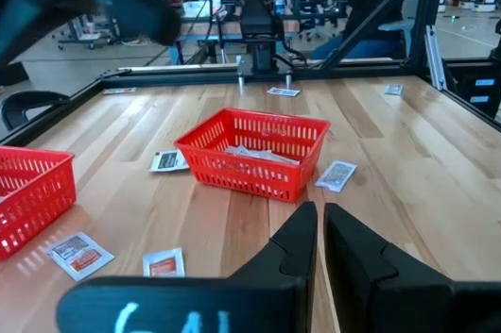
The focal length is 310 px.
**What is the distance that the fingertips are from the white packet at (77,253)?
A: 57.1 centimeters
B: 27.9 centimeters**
B

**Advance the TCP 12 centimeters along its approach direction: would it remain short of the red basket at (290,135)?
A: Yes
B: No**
A

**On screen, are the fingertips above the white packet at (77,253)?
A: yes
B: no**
A

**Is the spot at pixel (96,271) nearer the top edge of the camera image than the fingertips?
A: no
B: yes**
A

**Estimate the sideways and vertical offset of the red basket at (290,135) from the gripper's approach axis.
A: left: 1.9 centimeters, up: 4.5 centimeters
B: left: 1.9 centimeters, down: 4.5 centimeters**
B

